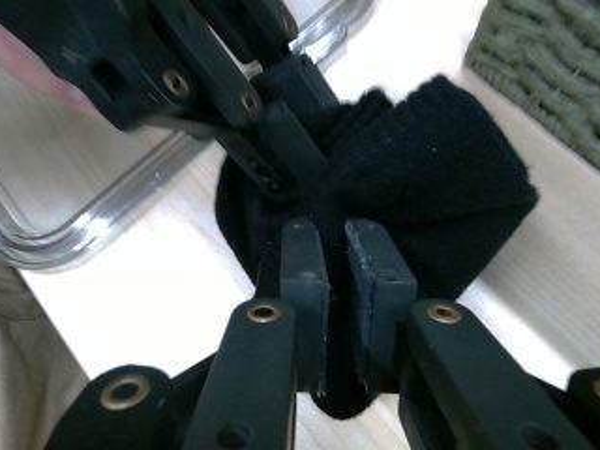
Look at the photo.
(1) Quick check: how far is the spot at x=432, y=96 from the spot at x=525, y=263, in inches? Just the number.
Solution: 3.6
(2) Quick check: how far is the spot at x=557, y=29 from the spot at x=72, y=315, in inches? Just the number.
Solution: 7.6
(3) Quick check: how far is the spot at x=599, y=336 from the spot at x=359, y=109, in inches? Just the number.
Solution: 4.4
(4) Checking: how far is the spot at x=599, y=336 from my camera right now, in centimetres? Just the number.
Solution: 13.6
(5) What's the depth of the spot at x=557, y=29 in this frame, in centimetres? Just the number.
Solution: 12.1
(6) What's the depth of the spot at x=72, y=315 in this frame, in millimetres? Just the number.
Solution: 156
